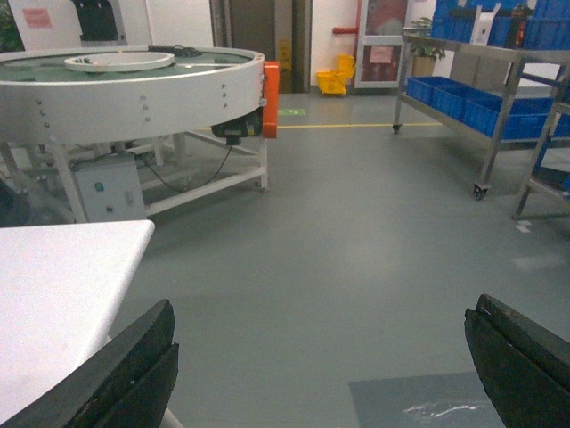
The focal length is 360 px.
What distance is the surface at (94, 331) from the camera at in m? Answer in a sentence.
The surface at (94, 331) sits 0.43 metres from the camera.

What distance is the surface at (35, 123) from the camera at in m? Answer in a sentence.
The surface at (35, 123) sits 1.42 metres from the camera.

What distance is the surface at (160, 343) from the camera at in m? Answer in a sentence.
The surface at (160, 343) sits 0.09 metres from the camera.

